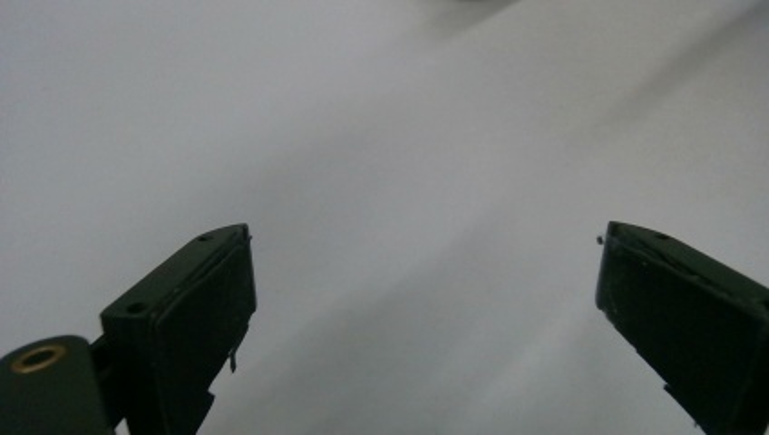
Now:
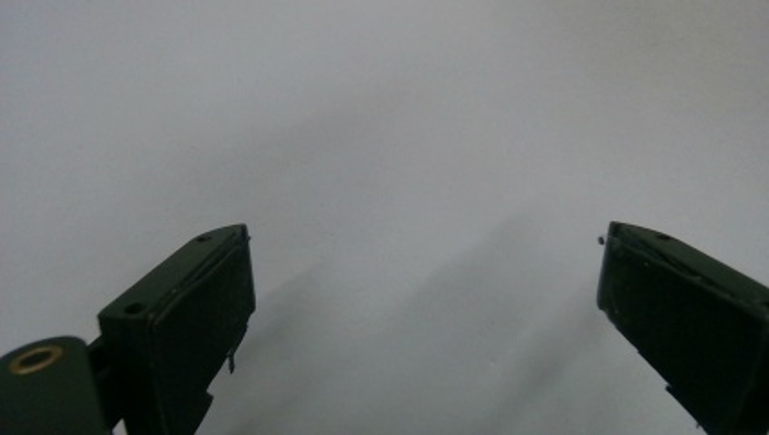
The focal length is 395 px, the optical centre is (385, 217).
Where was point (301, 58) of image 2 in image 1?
[259, 140]
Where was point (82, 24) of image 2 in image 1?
[56, 123]
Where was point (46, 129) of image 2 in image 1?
[24, 233]
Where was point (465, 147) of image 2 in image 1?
[412, 219]
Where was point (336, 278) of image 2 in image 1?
[292, 362]
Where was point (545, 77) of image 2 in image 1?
[488, 138]
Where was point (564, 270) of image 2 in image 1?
[506, 337]
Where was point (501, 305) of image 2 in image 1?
[446, 377]
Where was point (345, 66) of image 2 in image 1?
[299, 144]
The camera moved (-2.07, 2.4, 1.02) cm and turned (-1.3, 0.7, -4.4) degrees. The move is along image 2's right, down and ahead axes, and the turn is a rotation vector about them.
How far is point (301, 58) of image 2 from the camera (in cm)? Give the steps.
Same point in image 1: (259, 140)
Lens distortion: small
With the camera's turn undone = (259, 140) rotated by (1.3, -0.7, 4.4) degrees = (260, 121)
Disparity in y = 121 - 58 = 63 px
Pixels from centre = 121 - 217 = -96 px
Depth = (focal length * move down - pixels from centre * move ahead) / disparity = (395 * 2.4 - (-96) * 1.02) / 63 = (948 - (-97.92)) / 63 = 1045.92 / 63 = 16.6 cm
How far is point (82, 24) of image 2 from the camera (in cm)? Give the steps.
Same point in image 1: (56, 123)
Lens distortion: small
With the camera's turn undone = (56, 123) rotated by (1.3, -0.7, 4.4) degrees = (54, 87)
Disparity in y = 87 - 24 = 63 px
Pixels from centre = 87 - 217 = -130 px
Depth = (focal length * move down - pixels from centre * move ahead) / disparity = (395 * 2.4 - (-130) * 1.02) / 63 = (948 - (-132.6)) / 63 = 1080.6 / 63 = 17.2 cm
